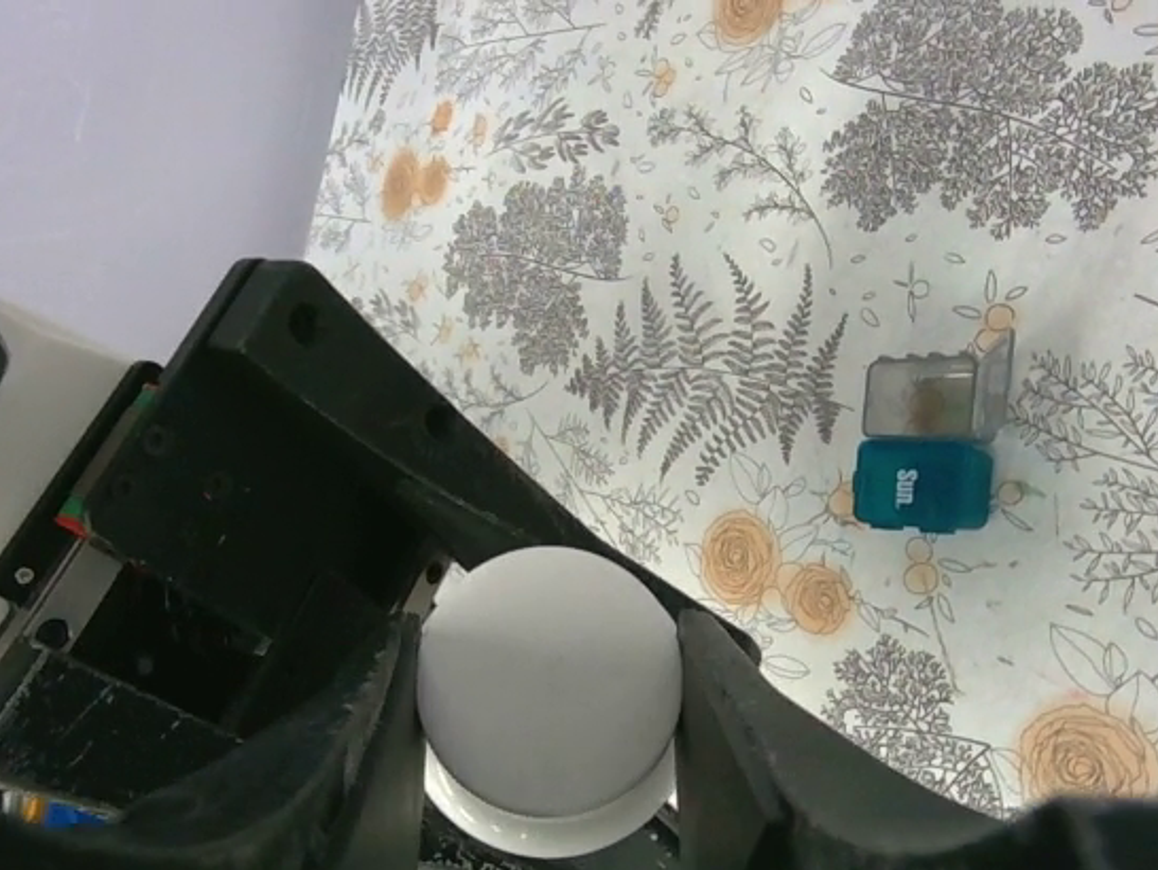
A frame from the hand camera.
Question: What's the actual width across the tiny teal box at [921, 482]? [meters]
Answer: about 0.030 m

Question: The tiny teal box at [921, 482]: how long? [meters]
Answer: about 0.043 m

Question: How far off is the tiny teal box at [921, 482] from whoever took this picture? [meters]
Answer: about 0.297 m

